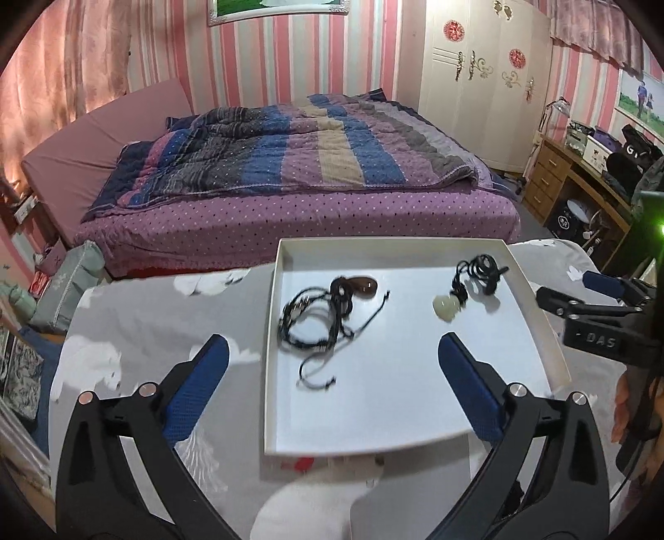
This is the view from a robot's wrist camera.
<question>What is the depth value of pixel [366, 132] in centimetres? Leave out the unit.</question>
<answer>131.3</answer>
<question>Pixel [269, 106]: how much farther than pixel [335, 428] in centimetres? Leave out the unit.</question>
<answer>181.3</answer>
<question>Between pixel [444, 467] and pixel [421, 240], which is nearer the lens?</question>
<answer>pixel [444, 467]</answer>
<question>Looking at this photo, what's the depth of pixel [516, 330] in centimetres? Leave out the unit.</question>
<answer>26.0</answer>
